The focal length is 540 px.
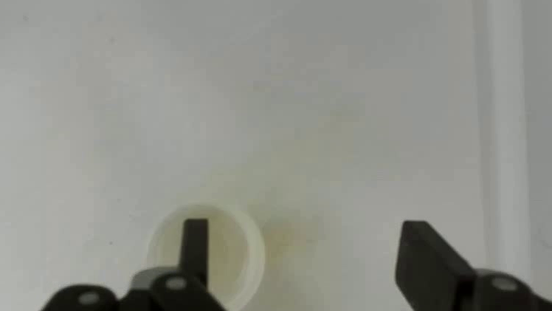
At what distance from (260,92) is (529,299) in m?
0.124

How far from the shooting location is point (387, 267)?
234 millimetres

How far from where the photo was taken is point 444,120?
0.772ft

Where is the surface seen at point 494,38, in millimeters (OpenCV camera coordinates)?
(87, -47, 238)

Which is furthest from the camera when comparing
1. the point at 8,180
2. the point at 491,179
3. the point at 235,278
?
the point at 491,179

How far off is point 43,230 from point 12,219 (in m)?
0.012

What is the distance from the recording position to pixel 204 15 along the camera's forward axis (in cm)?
20.9

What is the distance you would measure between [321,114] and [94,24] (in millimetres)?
94

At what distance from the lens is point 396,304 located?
0.774ft

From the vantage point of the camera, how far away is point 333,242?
8.96 inches

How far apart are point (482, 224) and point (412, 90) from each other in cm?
6.6

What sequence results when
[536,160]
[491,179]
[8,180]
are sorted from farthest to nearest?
[536,160] → [491,179] → [8,180]

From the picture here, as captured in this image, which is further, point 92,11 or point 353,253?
point 353,253

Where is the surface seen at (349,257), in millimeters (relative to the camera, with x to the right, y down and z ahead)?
(30, 43, 229)

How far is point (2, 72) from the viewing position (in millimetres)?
192

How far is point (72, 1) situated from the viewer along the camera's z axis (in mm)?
196

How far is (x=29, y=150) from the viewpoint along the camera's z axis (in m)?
0.196

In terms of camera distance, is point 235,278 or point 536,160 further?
point 536,160

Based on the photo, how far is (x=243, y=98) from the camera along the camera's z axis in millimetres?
215

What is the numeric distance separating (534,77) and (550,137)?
0.103 ft

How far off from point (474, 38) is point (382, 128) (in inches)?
2.03

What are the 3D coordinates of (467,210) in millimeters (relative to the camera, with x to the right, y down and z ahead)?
(80, 24, 241)
